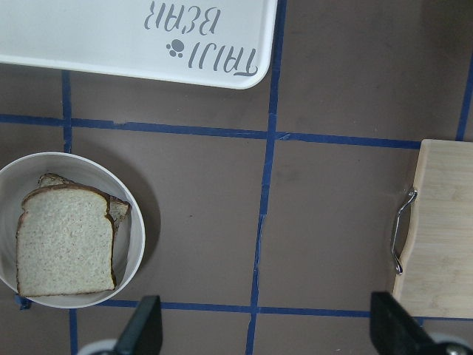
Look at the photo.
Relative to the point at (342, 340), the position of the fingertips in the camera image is higher.
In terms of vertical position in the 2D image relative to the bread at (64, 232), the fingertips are further down.
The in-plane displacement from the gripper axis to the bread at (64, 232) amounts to 211 millimetres to the left and 26 millimetres down.
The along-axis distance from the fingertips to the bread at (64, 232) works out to 231 millimetres.
